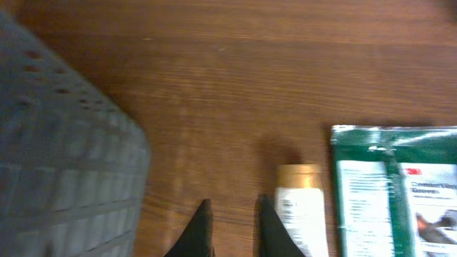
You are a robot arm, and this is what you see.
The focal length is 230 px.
[INFO] the green packet lateral displacement from the gripper axis: 20.2 cm right
[INFO] fingertips → the grey slotted basket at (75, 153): 13.6 cm
[INFO] the green packet z distance from camera: 27.7 cm
